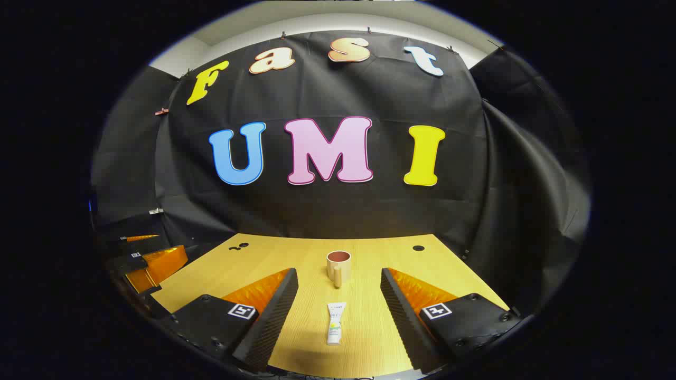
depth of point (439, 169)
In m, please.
0.632 m from the camera.

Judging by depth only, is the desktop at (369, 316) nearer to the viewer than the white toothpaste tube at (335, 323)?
No.

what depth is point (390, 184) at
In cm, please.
About 67.5 cm.

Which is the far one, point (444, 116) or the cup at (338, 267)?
Point (444, 116).

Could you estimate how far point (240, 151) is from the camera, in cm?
I'd estimate 61.9 cm.

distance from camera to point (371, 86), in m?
That's 0.533 m.

